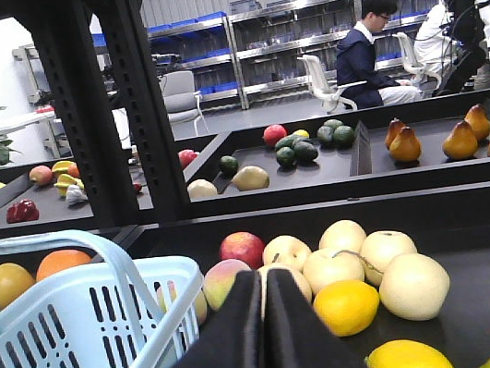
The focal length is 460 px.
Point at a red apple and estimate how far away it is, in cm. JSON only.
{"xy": [275, 133], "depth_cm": 152.6}
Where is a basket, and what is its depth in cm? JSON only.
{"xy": [76, 347], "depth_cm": 54.1}
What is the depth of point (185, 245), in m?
0.872
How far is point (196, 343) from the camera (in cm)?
8.2
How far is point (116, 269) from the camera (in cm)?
34.6
